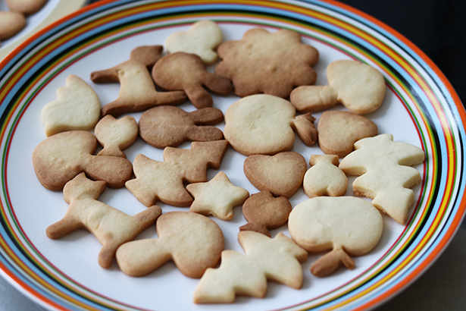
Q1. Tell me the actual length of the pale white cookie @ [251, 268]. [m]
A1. approximately 0.061 m

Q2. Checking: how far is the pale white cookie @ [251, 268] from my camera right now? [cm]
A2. approximately 41.3 cm

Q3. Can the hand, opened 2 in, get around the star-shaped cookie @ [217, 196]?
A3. yep

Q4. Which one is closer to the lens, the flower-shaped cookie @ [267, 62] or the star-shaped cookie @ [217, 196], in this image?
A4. the star-shaped cookie

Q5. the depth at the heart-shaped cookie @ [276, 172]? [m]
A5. approximately 0.456 m

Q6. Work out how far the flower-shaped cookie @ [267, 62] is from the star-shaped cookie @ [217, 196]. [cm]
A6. approximately 11.9 cm

